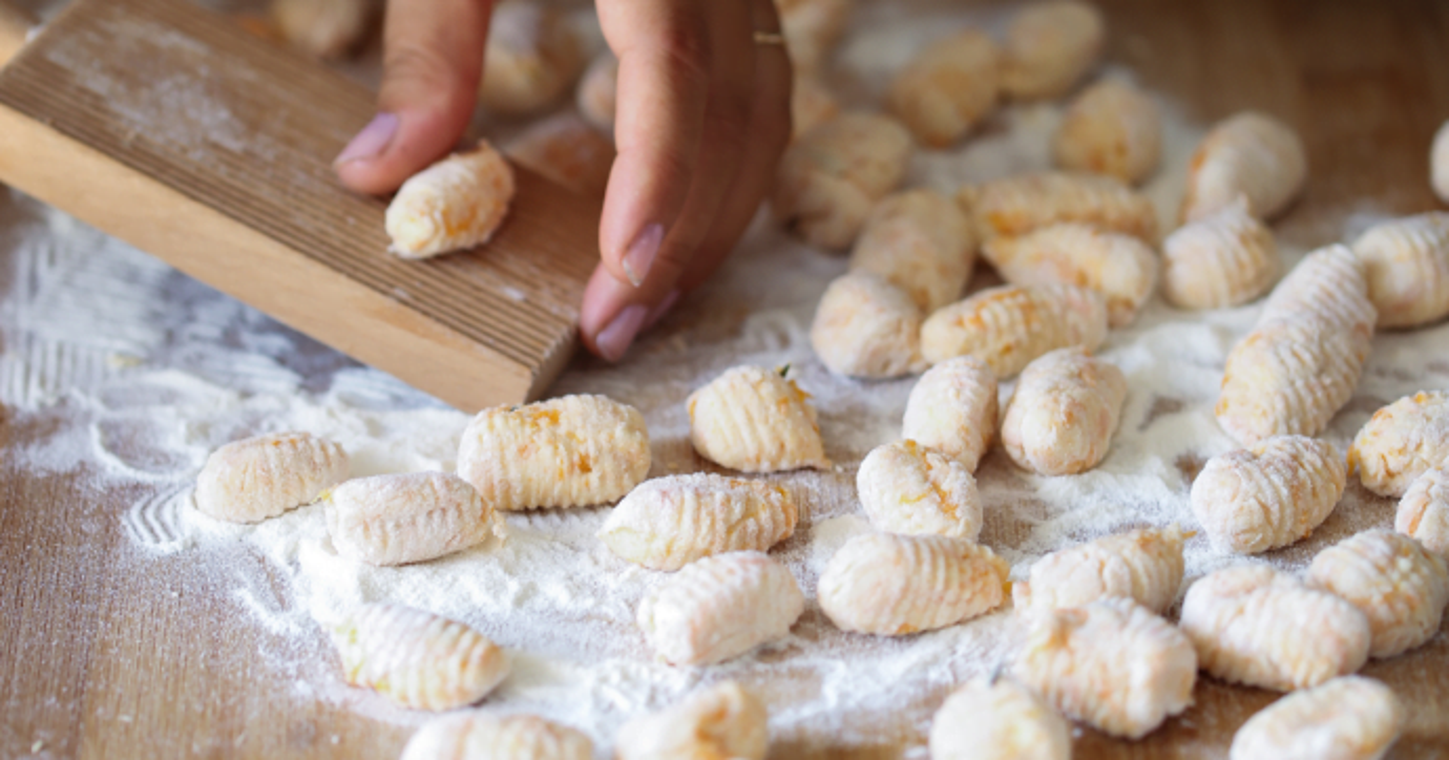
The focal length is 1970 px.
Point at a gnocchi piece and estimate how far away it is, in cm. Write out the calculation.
Pixel: (698, 519)
Edge pixels: (599, 532), (799, 507)
Size in pixels = √((799 - 599)² + (532 - 507)²) = 202 px
Physical size ≈ 3.1 cm
Depth = focal length × physical size / size in pixels = 1970 × 3.1 / 202 = 30.2 cm
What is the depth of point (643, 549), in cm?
30.4
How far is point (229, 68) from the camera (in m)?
0.36
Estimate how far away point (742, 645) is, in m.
0.29
